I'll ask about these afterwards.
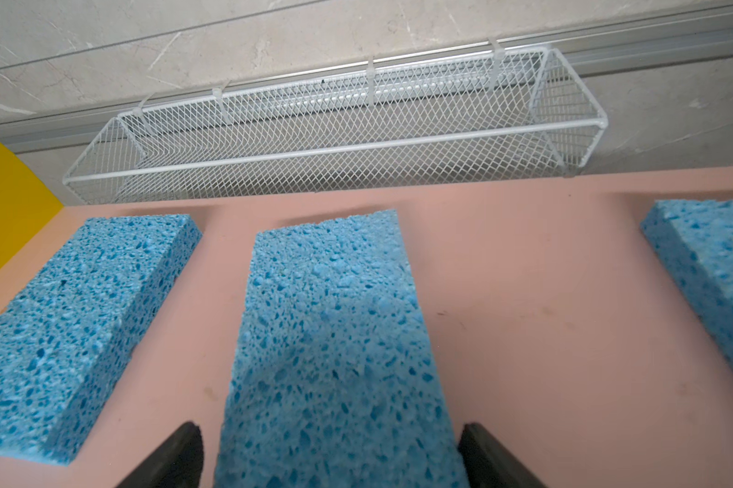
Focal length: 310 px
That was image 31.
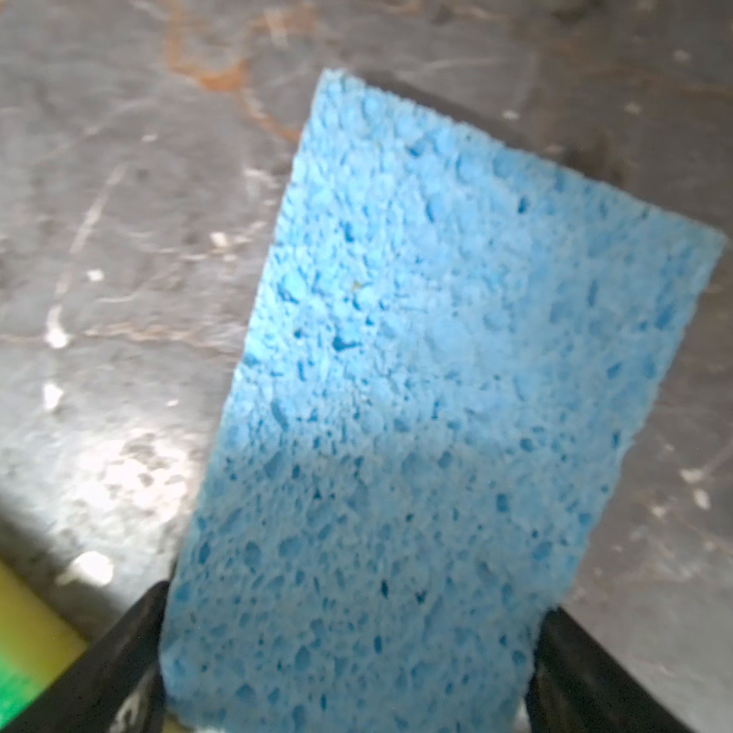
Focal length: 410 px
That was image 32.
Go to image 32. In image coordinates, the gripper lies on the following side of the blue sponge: left.
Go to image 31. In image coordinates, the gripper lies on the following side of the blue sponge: right.
